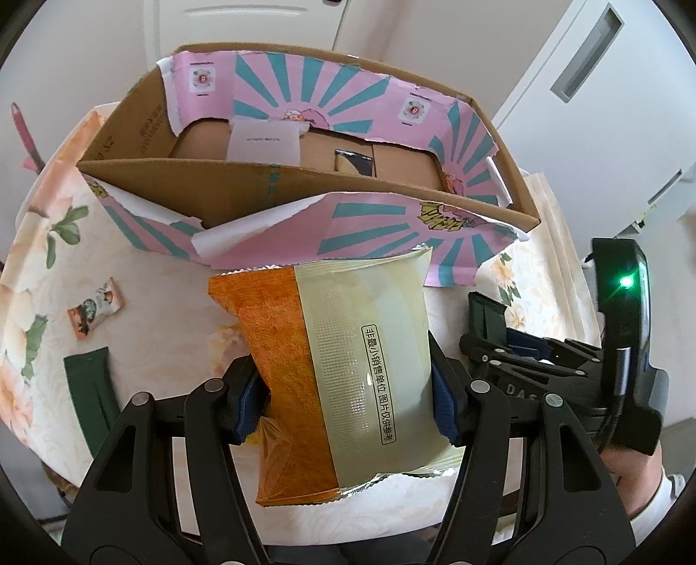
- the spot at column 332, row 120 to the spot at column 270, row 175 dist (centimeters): 18
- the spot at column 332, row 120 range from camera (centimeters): 25
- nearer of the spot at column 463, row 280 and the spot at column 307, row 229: spot at column 307, row 229
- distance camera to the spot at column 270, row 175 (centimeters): 11
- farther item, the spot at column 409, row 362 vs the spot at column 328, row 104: spot at column 328, row 104
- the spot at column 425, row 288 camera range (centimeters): 22
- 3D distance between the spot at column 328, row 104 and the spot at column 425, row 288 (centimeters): 20
